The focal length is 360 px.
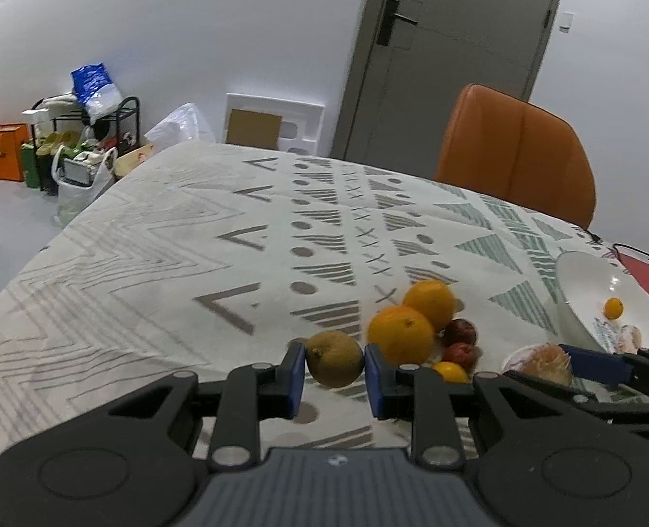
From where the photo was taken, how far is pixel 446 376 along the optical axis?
0.662 ft

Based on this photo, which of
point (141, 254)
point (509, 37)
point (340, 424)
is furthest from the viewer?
point (509, 37)

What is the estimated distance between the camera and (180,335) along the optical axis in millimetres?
207

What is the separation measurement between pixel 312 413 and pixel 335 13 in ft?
5.255

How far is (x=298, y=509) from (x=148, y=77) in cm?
187.8

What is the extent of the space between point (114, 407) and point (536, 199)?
0.914 m

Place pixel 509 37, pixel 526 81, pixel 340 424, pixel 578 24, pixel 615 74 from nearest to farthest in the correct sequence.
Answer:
pixel 340 424
pixel 615 74
pixel 578 24
pixel 509 37
pixel 526 81

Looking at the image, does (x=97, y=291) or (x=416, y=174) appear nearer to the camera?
(x=97, y=291)

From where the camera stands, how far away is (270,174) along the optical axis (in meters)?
0.411

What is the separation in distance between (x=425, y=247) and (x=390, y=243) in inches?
1.46

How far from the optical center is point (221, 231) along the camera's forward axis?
0.992 ft

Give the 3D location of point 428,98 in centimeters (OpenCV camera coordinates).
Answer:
(47.7, -76.8, 149.1)

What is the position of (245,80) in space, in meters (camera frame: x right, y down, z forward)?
(-0.368, -0.839, 1.465)

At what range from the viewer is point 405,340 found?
20.6 centimetres

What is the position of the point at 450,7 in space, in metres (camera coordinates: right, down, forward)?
(0.547, -1.146, 1.222)

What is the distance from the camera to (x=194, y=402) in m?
0.088

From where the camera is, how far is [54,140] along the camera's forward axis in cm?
143.7

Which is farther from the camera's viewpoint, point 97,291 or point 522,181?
point 522,181

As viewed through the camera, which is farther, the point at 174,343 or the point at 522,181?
the point at 522,181

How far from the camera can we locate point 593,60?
0.955 meters

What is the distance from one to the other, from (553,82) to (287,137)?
129.7 centimetres

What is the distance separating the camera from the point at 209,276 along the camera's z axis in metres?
0.251

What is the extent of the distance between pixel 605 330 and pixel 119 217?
0.500 meters
